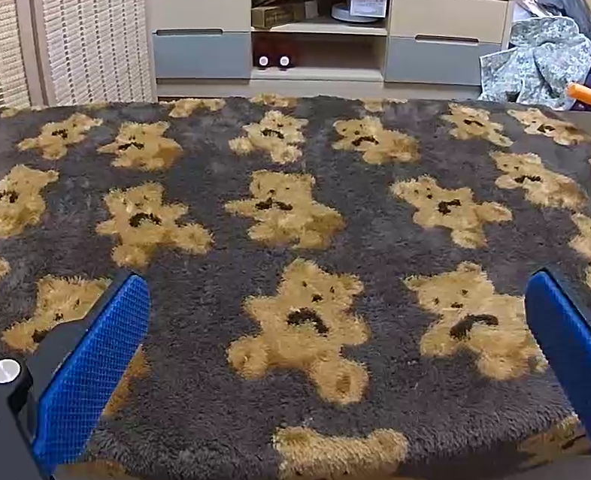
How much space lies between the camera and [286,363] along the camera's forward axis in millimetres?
316

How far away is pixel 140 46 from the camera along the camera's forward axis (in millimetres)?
1129

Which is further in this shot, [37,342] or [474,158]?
[474,158]

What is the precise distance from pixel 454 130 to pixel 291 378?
1.453ft

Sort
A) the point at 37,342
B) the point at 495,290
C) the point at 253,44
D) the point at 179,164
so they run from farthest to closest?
the point at 253,44
the point at 179,164
the point at 495,290
the point at 37,342

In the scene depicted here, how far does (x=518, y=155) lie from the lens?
0.55 metres

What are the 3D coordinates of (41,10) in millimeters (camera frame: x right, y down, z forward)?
(-492, -396, 697)

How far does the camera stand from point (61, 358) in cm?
8.2

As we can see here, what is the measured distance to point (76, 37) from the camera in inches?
32.95

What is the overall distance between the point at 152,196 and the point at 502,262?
0.35m

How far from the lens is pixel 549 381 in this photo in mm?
287

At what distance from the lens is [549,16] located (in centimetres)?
152.7

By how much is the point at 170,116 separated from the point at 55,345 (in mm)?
586

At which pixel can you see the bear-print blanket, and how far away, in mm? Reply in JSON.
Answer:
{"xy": [265, 199], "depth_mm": 470}

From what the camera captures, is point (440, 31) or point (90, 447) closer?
point (90, 447)

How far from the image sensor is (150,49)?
1175 millimetres

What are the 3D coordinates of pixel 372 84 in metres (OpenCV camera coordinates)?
(0.291, -0.587, 1.670)

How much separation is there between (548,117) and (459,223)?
365 mm
